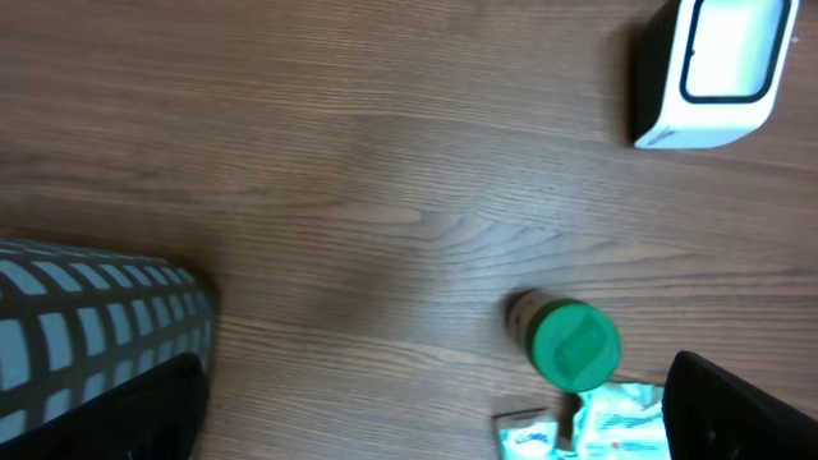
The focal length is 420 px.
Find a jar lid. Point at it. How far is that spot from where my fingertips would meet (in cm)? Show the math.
Where the fingertips would meet: at (406, 378), depth: about 9.5 cm
Jar lid: at (575, 349), depth: about 30.1 cm
Forward = object depth - fingertip depth = 30.1 - 9.5 = 20.6 cm
Right of the fingertips: about 12.1 cm
Down from the fingertips: about 5.2 cm
Straight-line distance = sqrt(forward^2 + right^2 + down^2) = sqrt(20.6^2 + 12.1^2 + 5.2^2) = 24.5 cm
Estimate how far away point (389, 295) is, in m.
0.387
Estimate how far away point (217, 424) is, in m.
0.385
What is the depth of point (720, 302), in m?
0.385
